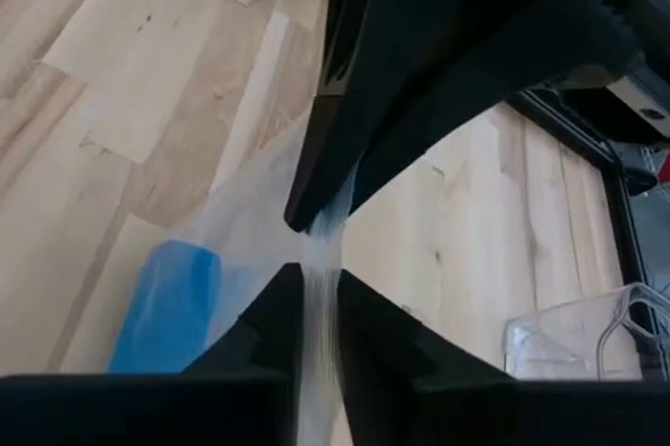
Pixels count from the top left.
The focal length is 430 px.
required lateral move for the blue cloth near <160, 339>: Left
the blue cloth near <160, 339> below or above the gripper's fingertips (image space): Below
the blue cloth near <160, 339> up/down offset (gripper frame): 0.09 meters down
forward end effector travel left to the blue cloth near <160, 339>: 0.10 meters
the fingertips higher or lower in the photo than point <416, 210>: Lower
